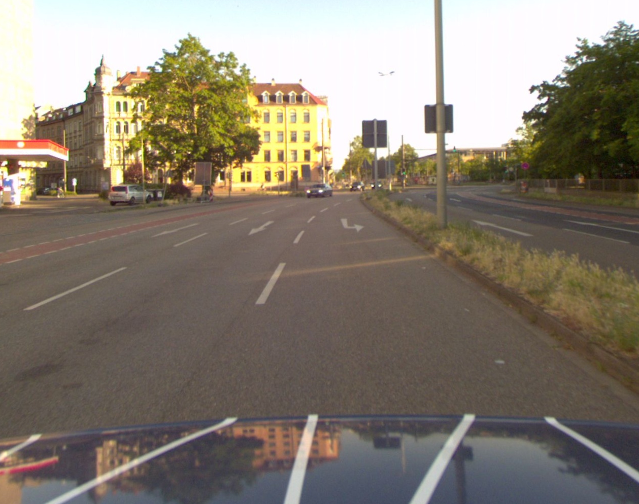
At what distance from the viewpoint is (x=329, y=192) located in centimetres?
4830

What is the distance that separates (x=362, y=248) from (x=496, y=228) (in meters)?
5.60

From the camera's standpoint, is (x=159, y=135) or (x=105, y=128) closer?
(x=159, y=135)

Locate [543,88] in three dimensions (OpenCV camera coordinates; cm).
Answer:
(1758, -1287, 3502)

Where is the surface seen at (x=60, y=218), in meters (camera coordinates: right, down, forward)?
(-13.28, -1.77, 23.47)

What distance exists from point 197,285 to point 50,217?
20806 millimetres

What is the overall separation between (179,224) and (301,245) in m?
9.56

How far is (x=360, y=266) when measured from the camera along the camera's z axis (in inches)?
356

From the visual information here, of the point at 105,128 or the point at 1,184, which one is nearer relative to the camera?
the point at 1,184

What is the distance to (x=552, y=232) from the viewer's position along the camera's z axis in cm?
1347

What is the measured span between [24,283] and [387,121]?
39491 mm

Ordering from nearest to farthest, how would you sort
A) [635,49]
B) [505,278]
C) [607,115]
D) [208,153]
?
[505,278]
[635,49]
[607,115]
[208,153]

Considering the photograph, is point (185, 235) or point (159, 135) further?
point (159, 135)

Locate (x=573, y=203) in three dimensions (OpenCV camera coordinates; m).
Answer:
(15.52, -3.10, 28.35)

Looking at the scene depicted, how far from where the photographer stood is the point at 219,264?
9775 millimetres

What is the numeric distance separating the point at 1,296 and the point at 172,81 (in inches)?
1549

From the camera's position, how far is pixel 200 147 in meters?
46.0

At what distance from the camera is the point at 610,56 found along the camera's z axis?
25650 millimetres

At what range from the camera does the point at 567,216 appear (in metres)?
19.1

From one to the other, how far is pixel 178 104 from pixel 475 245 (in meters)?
38.5

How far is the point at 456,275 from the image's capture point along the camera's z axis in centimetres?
776

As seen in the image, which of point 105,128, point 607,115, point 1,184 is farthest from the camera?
point 105,128

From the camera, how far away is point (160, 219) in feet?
79.0
